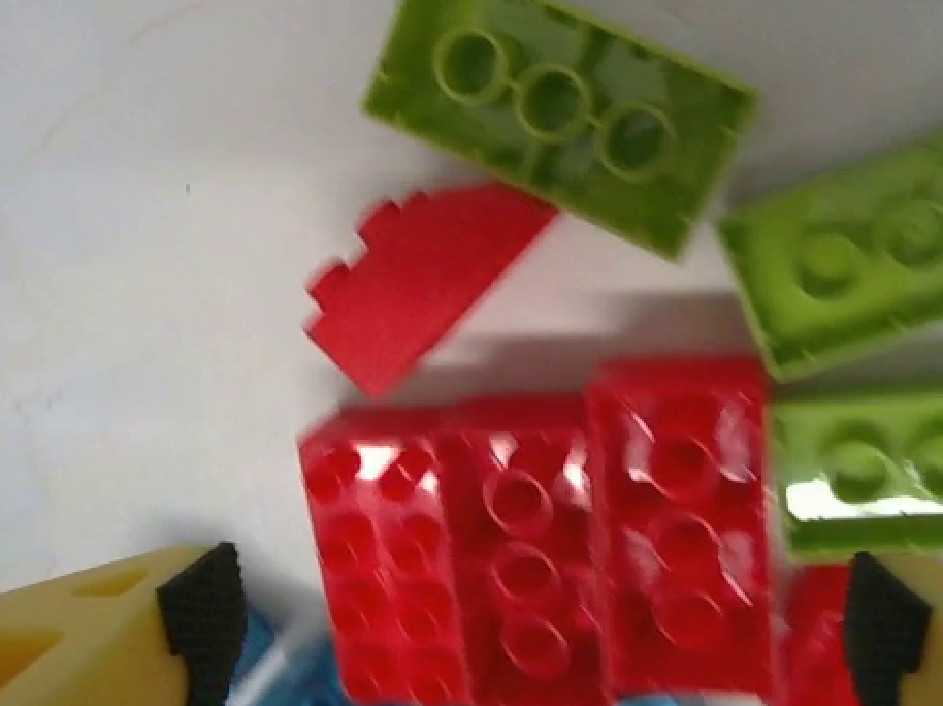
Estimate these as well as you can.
<question>When shrinking the frame from the right edge only, which survives the crop longest, the curved red plastic brick at pixel (440, 246) or the lime green lego at pixel (582, 114)?</question>
<answer>the curved red plastic brick</answer>
<question>If a line-scan sensor read this frame column by column starting from the left edge, which would it capture first, the curved red plastic brick at pixel (440, 246) or the lime green lego at pixel (582, 114)?</question>
<answer>the curved red plastic brick</answer>
<question>Trimming the image from the bottom edge upward, which of the lime green lego at pixel (582, 114) or the curved red plastic brick at pixel (440, 246) stays visible longer?</question>
<answer>the lime green lego</answer>
